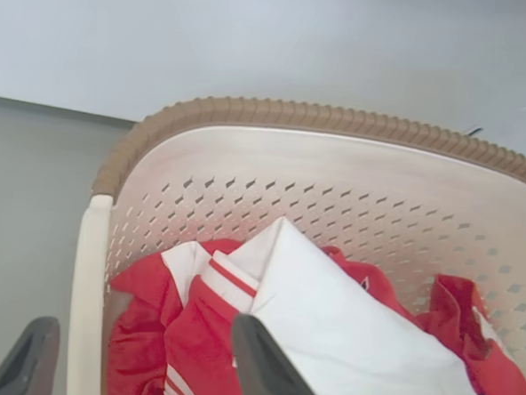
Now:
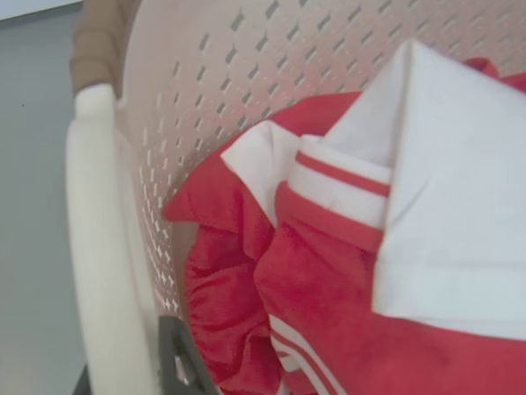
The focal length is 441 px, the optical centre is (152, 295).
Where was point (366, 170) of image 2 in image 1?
moved
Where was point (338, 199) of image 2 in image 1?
moved
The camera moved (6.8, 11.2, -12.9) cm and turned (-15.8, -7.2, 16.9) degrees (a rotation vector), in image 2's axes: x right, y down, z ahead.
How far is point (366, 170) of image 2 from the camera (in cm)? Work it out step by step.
In image 1: it moved, so can't triangulate
Depth ~ 14.4 cm
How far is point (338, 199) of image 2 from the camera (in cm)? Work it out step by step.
In image 1: it moved, so can't triangulate
Depth ~ 14.8 cm
